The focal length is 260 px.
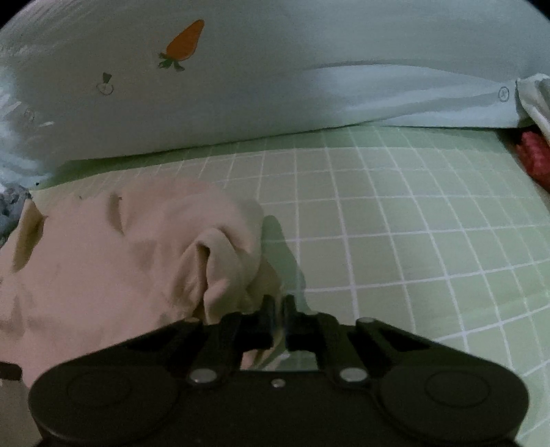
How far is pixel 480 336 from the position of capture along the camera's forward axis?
0.12 meters

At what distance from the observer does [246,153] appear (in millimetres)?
299

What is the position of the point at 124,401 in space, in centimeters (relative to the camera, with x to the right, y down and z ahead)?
(-3.4, 3.5, 4.1)

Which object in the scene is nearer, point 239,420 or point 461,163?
point 239,420

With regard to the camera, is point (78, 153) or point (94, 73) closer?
point (94, 73)

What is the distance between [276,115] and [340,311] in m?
0.24

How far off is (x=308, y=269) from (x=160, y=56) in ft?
0.87

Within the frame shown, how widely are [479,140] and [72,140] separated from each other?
64.9cm

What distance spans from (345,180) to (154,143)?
0.27 meters

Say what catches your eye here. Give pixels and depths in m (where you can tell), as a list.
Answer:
- sheet [413,241]: 0.185 m
- white cloth [533,100]

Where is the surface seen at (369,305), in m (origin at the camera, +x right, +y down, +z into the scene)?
(0.058, 0.040, 0.156)

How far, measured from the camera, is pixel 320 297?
0.16 metres

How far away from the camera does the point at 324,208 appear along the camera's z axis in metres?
0.22

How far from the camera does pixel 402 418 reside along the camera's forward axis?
3.9 centimetres

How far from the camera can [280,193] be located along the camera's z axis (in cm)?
24.1

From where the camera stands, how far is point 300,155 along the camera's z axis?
0.923 feet

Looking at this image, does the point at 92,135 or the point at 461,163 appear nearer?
the point at 461,163

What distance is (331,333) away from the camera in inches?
3.12
